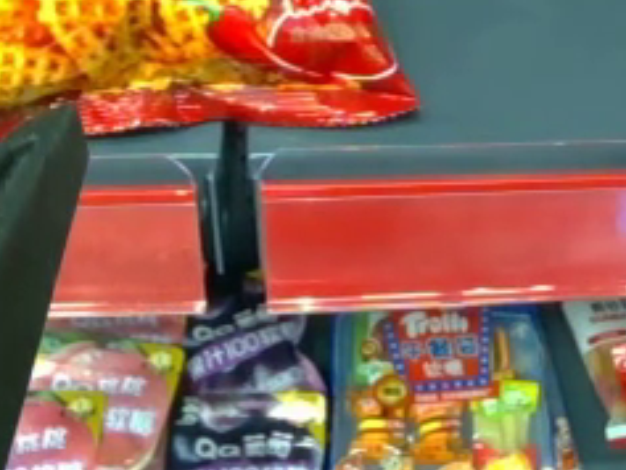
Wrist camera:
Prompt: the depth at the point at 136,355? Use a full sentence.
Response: Relative to the camera, the point at 136,355 sits at a depth of 596 mm.

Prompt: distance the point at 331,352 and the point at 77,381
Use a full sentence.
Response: The distance separating the point at 331,352 and the point at 77,381 is roughly 168 mm.

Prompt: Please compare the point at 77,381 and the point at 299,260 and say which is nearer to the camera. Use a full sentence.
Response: Between the point at 77,381 and the point at 299,260, the lens is nearest to the point at 299,260.

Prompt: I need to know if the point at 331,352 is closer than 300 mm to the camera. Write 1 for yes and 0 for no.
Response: 0

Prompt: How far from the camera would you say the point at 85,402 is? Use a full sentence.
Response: The point at 85,402 has a depth from the camera of 576 mm.

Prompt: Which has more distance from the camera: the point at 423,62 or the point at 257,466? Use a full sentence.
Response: Measured from the camera, the farther of the point at 257,466 and the point at 423,62 is the point at 257,466.

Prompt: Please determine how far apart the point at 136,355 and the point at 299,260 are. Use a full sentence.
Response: The distance of the point at 136,355 from the point at 299,260 is about 372 mm.

